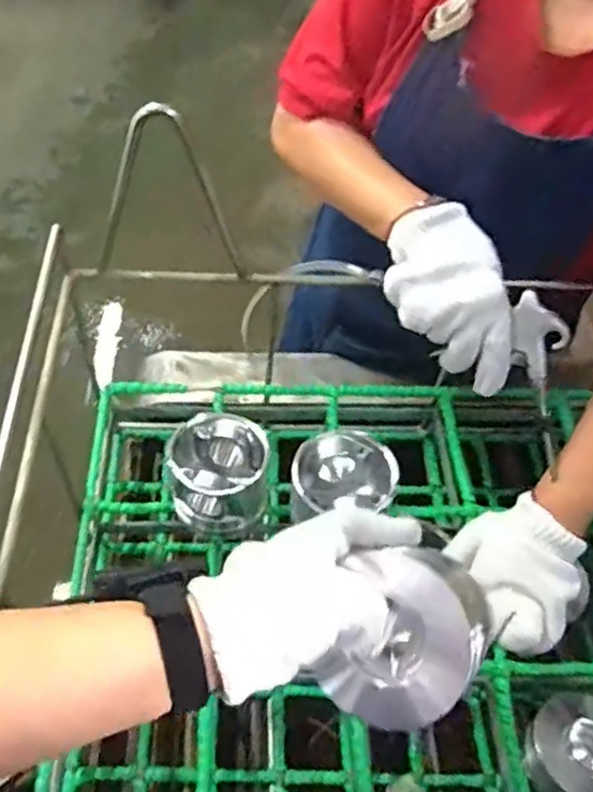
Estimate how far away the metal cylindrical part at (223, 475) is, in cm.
67.2
